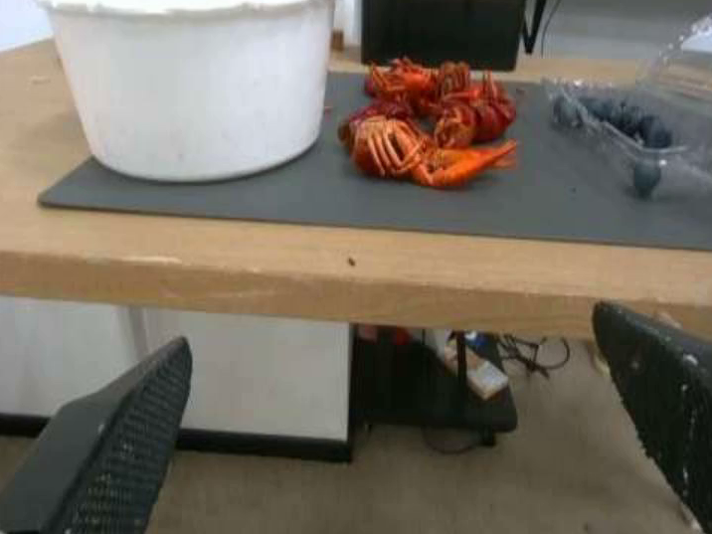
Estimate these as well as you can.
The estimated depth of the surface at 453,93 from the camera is 497 mm.
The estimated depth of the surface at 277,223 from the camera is 317 mm.
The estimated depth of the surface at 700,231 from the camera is 323 mm.
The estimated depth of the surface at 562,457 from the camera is 1248 mm.
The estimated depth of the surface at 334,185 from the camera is 360 mm.
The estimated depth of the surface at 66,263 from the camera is 288 mm.
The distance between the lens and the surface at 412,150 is 358 mm.
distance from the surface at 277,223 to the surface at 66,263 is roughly 129 mm
